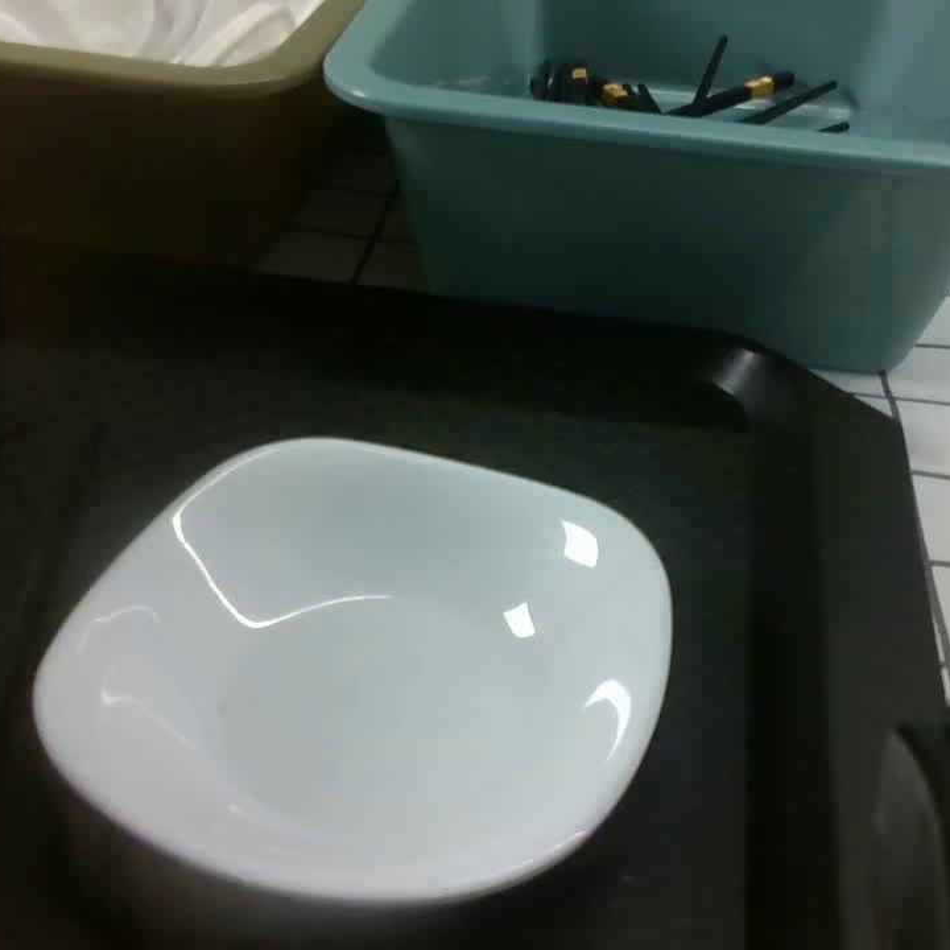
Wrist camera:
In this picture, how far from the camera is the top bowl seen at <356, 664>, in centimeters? ~29.8 centimeters
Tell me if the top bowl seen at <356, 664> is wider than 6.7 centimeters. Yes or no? yes
